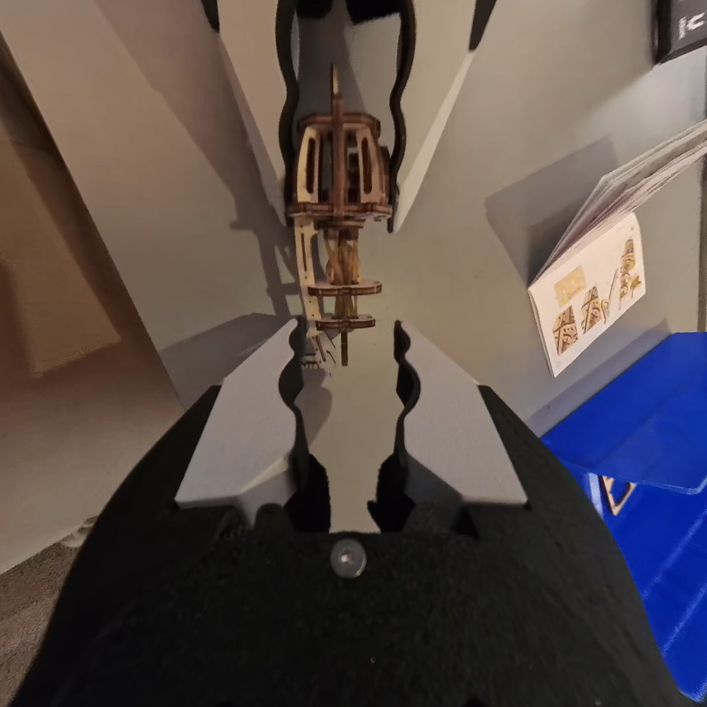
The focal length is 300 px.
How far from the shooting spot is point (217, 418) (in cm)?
8.2

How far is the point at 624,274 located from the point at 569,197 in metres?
0.11

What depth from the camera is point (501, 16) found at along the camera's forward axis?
0.20 m

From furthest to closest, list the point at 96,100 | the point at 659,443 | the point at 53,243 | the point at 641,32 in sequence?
the point at 641,32
the point at 659,443
the point at 53,243
the point at 96,100

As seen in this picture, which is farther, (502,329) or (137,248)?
(502,329)

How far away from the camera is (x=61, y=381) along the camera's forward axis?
0.16 m

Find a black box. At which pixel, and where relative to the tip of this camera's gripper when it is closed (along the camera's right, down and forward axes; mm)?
[685, 27], offset (281, -261, 99)

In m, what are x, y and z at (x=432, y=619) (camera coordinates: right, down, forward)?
(0.011, 0.038, 0.043)

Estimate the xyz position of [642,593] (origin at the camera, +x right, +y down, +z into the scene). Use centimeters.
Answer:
(28.6, 23.7, 29.3)

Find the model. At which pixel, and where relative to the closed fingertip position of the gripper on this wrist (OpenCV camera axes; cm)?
[338,172], offset (-0.5, -5.4, -3.9)

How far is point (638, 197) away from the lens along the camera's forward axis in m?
0.20

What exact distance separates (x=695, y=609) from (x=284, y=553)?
0.45m

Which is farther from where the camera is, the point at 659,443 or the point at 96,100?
the point at 659,443

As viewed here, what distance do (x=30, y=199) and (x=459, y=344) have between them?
0.28 m

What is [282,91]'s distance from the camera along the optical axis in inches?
4.11

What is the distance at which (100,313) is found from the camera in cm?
17.5

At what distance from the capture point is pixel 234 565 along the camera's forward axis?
49 mm

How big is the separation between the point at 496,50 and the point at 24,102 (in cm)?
29.3

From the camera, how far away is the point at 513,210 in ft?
0.74
